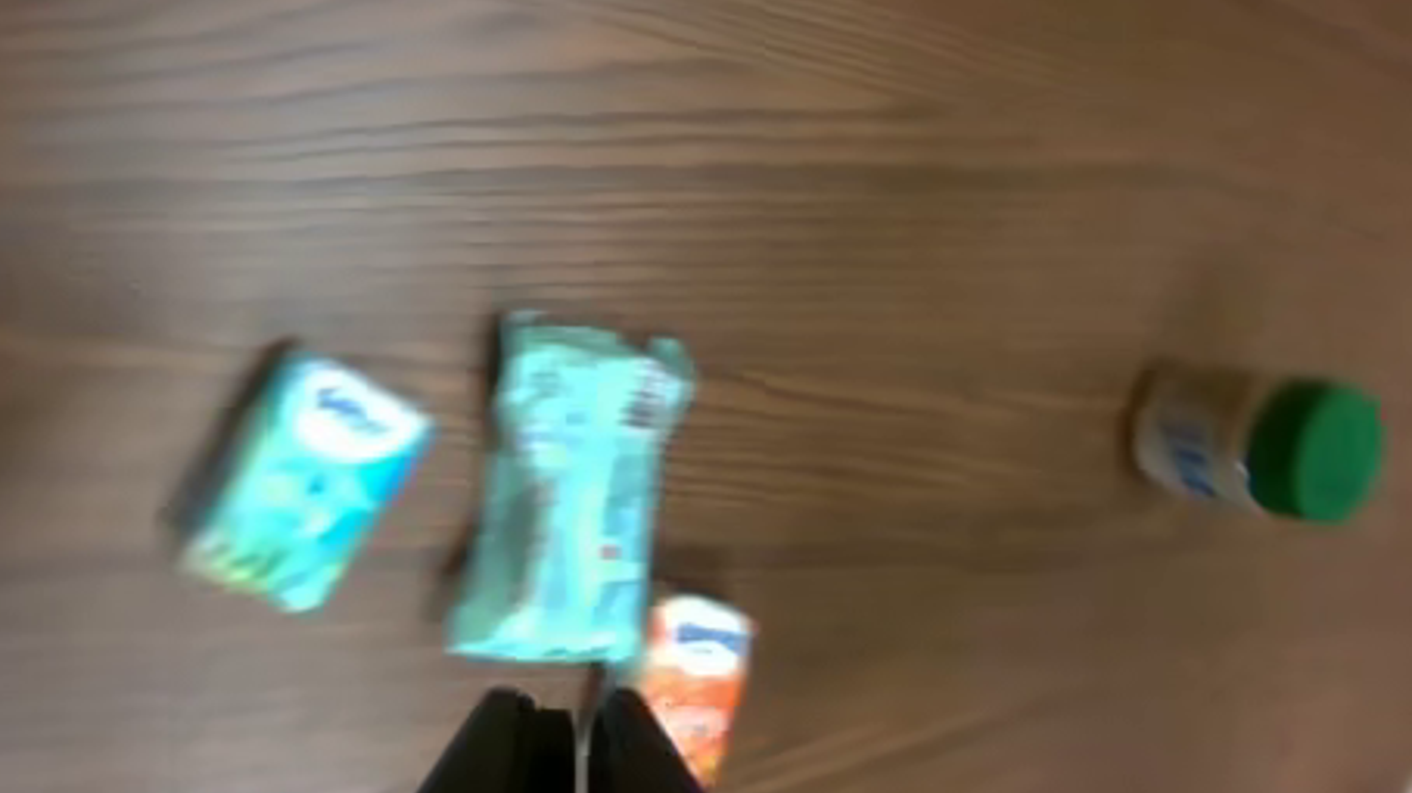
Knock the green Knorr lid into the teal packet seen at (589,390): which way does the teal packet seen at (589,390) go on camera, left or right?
left
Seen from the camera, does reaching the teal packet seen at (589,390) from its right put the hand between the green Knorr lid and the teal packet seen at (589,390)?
yes
